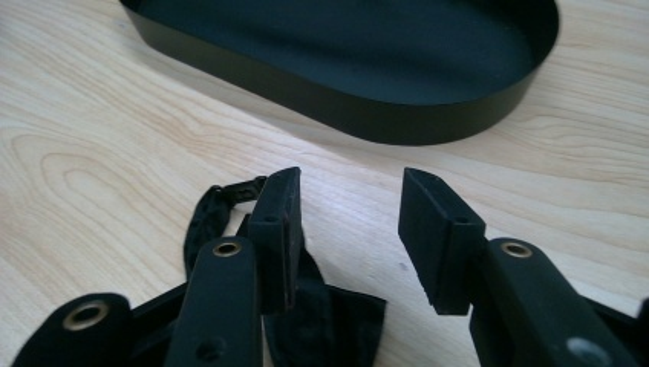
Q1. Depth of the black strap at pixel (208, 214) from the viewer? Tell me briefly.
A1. The camera is 15.4 cm from the black strap at pixel (208, 214).

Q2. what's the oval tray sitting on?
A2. The tray is on a light wood-grain surface.

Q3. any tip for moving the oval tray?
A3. grip it by the rim, keep it level

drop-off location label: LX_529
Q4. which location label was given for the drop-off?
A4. LX_529

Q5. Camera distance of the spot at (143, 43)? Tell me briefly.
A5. The camera is 23.7 cm from the spot at (143, 43).

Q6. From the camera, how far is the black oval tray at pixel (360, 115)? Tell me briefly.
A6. I'd say 16.1 cm.

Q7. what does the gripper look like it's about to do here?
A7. pick up the black fabric item

